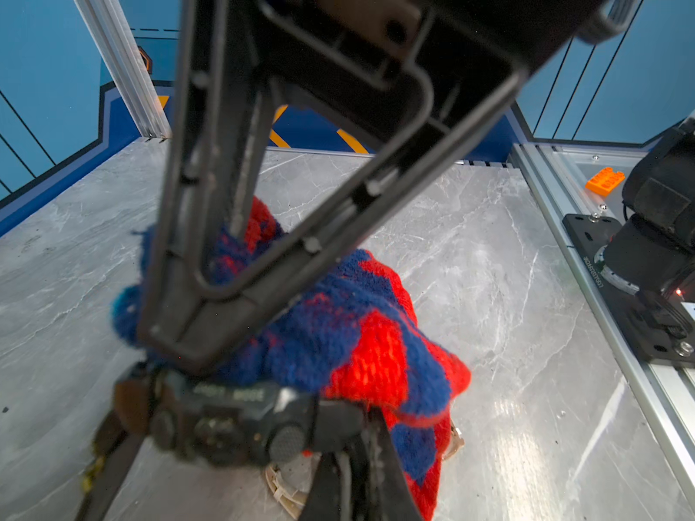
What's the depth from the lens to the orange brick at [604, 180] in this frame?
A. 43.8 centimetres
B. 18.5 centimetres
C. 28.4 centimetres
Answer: A. 43.8 centimetres
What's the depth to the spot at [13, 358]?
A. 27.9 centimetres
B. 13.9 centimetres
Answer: A. 27.9 centimetres
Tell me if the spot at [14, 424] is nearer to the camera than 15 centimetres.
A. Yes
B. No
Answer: B. No
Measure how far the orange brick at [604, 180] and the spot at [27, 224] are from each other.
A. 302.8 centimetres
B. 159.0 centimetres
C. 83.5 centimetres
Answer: C. 83.5 centimetres
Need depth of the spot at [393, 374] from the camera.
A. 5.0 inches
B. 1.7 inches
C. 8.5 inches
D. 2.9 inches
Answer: D. 2.9 inches
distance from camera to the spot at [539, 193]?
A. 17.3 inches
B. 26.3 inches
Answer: A. 17.3 inches
